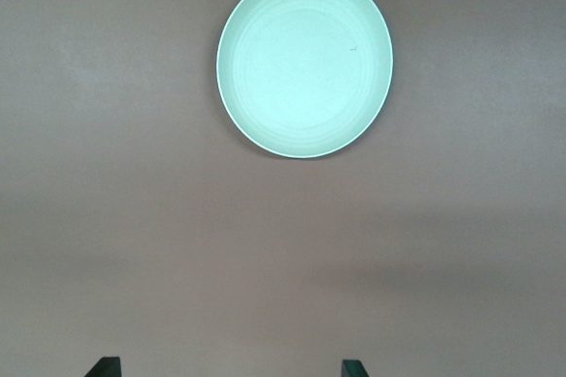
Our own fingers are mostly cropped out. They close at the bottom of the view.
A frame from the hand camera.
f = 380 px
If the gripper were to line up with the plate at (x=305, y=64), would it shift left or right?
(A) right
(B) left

A

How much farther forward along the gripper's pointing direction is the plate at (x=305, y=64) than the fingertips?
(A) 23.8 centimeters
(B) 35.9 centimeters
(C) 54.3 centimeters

B

